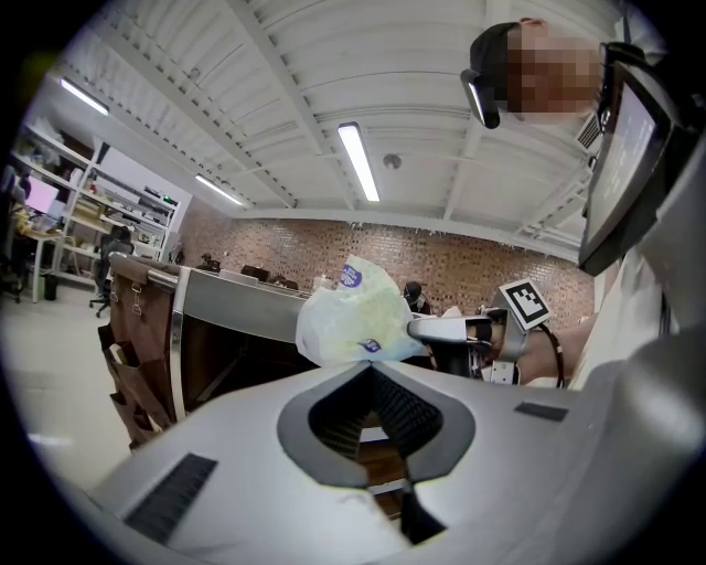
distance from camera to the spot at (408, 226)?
103.7 inches

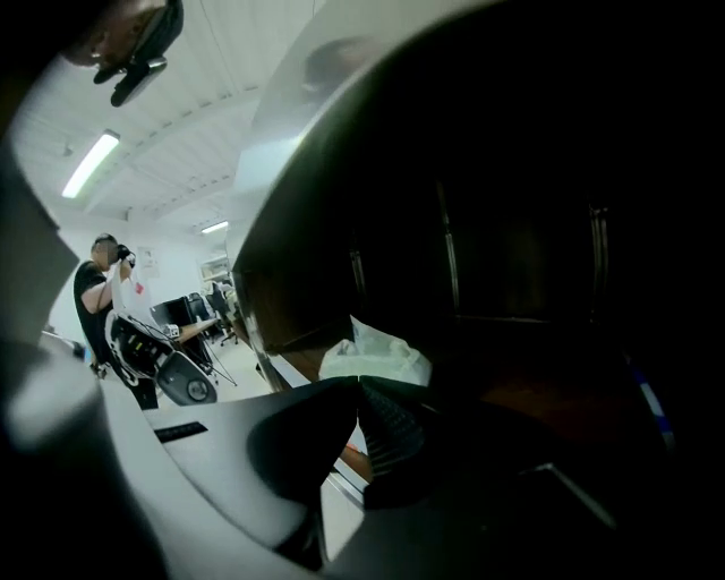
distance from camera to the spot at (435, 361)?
11.2 inches

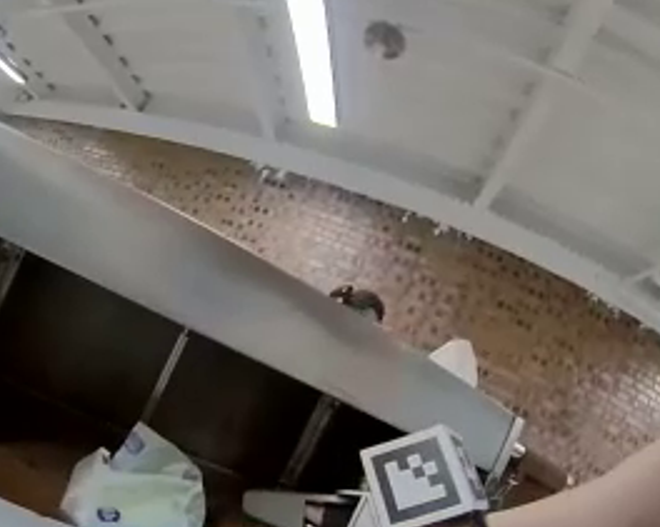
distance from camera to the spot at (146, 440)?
13.3 inches

